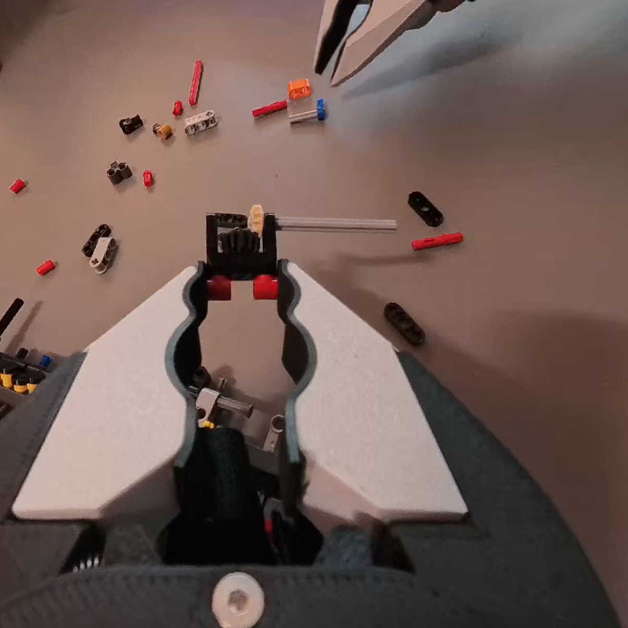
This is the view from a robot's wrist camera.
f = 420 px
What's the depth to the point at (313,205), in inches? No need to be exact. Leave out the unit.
10

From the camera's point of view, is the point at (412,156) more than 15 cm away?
yes

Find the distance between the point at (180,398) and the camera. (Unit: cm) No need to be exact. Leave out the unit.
8

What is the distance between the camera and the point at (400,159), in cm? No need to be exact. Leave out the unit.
26

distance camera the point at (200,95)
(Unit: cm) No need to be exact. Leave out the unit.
30

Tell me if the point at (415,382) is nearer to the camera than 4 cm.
no

